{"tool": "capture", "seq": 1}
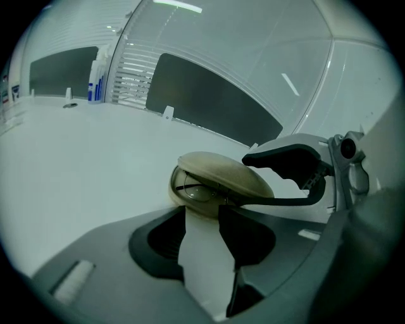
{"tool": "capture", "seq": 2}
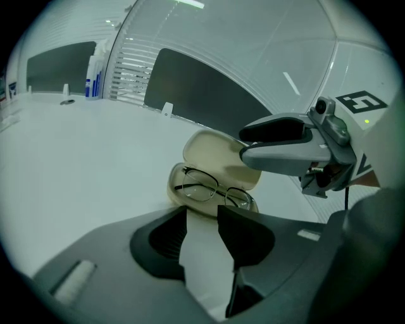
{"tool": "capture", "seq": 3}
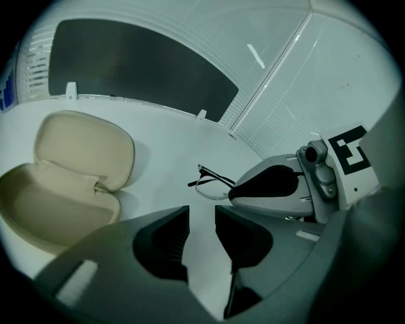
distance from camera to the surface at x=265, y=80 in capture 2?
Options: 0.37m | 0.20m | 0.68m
0.37m
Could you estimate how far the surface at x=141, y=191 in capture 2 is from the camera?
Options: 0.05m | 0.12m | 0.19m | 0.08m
0.12m
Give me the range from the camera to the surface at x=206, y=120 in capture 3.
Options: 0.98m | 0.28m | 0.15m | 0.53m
0.53m
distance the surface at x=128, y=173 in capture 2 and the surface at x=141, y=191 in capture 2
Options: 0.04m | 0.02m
0.04m
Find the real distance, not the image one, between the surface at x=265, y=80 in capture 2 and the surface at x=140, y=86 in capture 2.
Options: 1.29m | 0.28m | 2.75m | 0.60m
0.60m
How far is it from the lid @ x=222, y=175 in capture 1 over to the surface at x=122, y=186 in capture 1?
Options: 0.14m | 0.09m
0.14m
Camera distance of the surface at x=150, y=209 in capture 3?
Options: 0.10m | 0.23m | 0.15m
0.10m
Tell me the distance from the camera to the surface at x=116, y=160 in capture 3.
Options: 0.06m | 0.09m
0.09m
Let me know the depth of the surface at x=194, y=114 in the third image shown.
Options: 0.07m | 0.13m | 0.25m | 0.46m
0.46m
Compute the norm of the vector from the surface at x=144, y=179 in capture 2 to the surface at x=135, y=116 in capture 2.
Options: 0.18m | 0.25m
0.25m
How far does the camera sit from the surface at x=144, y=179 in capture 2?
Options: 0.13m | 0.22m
0.13m
